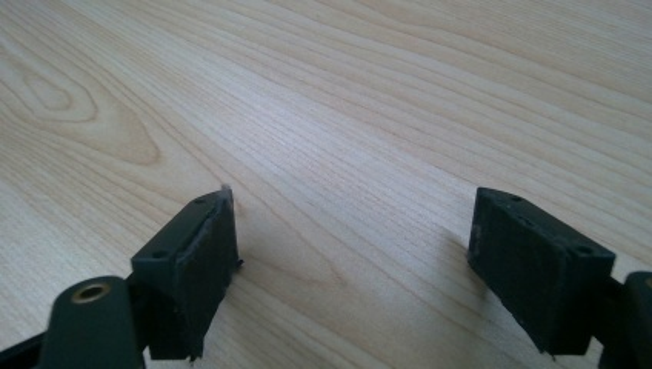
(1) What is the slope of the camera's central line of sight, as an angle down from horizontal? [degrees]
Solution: about 60°
